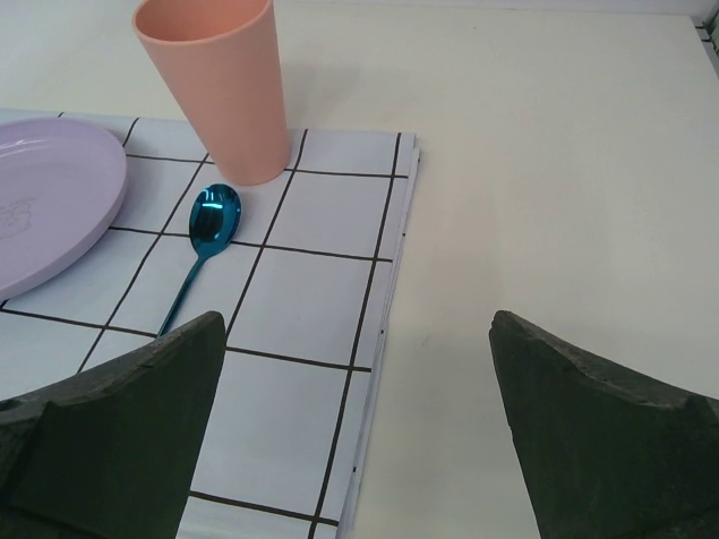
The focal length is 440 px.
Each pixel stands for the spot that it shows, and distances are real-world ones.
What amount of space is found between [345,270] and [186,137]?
21.6 cm

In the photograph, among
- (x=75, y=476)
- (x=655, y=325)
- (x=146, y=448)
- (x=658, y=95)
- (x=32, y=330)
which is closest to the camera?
(x=75, y=476)

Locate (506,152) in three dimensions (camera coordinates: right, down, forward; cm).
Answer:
(12.4, -9.9, 37.1)

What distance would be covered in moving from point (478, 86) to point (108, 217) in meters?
0.35

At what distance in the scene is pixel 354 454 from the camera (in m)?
0.23

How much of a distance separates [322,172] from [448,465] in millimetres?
242

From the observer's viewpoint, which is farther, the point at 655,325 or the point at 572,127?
the point at 572,127

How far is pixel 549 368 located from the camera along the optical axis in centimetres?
10.3

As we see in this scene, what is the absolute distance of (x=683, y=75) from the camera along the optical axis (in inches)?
16.66

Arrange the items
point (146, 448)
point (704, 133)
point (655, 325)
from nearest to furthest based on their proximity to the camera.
point (146, 448)
point (655, 325)
point (704, 133)

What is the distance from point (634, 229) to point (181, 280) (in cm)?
32.4

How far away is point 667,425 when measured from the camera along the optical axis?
0.06 meters

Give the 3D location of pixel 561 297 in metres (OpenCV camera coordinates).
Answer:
(0.130, 0.018, 0.284)

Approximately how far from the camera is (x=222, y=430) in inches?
9.72

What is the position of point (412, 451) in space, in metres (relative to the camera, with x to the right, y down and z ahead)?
(0.028, 0.097, 0.235)

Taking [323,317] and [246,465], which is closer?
[246,465]

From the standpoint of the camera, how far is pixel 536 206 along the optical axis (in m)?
0.33

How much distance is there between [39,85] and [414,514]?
560mm

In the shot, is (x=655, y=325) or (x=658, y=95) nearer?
(x=655, y=325)

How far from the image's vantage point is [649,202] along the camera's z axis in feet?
1.08

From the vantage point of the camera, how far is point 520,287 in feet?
0.95

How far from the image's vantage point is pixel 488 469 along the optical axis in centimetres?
22.7

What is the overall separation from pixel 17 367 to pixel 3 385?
0.040ft
